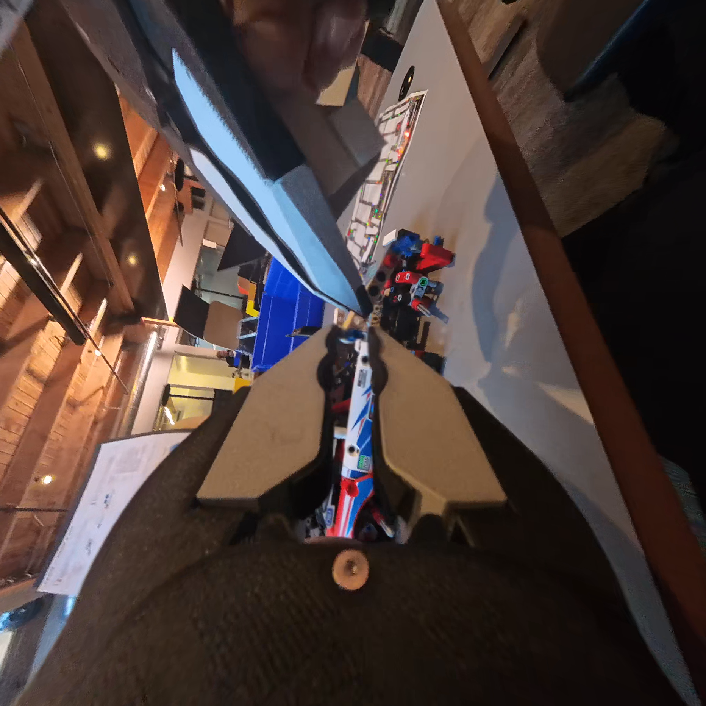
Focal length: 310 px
distance from camera to pixel (40, 124) (centimeters) ... 336.6
viewer distance to pixel (510, 694) (centimeters) ... 3.8
pixel (290, 486) distance from viewpoint (centimeters) ... 6.7
pixel (303, 508)–pixel (290, 486) distance (centimeters) ... 0.9
